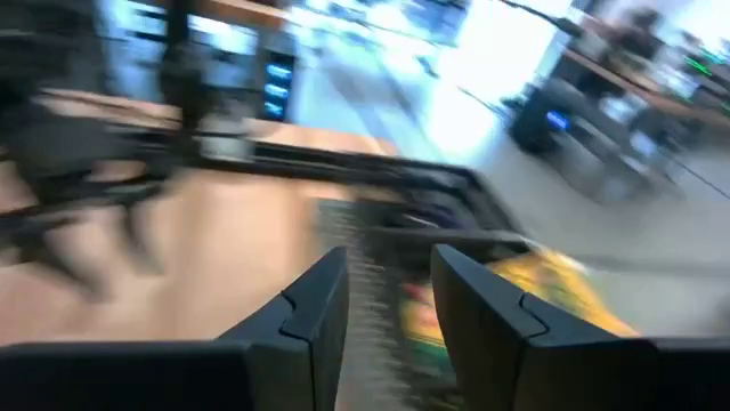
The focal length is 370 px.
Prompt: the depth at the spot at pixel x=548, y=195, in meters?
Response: Around 2.85 m.

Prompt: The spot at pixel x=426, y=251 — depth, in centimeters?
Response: Approximately 31 cm.

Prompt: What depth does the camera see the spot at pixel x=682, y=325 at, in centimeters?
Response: Depth: 206 cm.

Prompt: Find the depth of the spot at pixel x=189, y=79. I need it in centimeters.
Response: It's 48 cm away.

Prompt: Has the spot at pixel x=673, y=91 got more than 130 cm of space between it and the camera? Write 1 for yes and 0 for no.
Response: 1

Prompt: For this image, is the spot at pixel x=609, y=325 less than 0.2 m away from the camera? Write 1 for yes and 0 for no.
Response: 0

